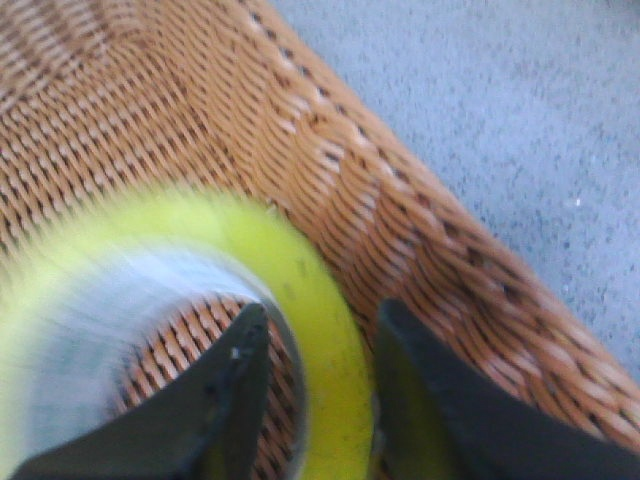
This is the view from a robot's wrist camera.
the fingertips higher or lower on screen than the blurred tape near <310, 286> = Lower.
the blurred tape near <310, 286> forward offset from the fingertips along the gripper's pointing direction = 2 cm.
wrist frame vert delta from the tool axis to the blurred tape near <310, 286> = Up: 1 cm.
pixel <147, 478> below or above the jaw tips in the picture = Below.
